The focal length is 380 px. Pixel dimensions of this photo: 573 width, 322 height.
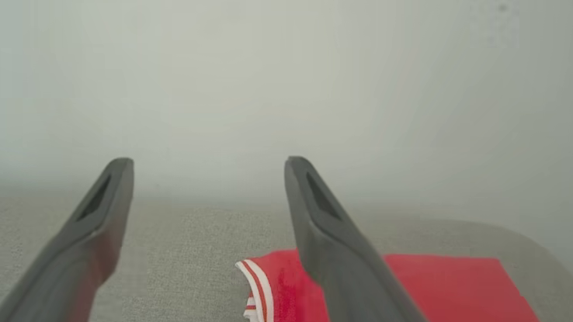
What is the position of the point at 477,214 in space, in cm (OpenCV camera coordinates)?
(26.2, 7.3, 59.0)

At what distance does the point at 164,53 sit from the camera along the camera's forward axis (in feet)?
1.497

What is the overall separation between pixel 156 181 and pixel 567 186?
566 millimetres

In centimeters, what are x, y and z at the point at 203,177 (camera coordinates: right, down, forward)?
(-12.6, 2.5, 57.2)

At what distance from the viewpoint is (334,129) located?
517 mm

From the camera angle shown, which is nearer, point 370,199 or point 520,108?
point 520,108

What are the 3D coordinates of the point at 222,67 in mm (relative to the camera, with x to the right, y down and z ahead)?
(-80, -118, 468)

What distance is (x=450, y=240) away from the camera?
44.8 cm

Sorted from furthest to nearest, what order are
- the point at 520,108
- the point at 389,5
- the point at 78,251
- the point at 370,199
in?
1. the point at 370,199
2. the point at 520,108
3. the point at 389,5
4. the point at 78,251

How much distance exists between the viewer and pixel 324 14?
429mm

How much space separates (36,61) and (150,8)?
189mm

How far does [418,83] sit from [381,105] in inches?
1.90

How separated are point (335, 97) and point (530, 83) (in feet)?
0.710

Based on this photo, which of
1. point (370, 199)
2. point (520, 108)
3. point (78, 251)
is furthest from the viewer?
point (370, 199)

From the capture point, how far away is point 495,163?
541mm

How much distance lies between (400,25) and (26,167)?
1.954 ft

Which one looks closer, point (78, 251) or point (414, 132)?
point (78, 251)

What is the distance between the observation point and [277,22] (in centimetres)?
43.4

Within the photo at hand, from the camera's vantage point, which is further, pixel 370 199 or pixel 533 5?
pixel 370 199

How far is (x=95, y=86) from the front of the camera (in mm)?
486

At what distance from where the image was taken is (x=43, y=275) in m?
0.064

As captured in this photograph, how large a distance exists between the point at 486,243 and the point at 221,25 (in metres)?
0.378

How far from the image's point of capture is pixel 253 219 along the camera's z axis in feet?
1.378
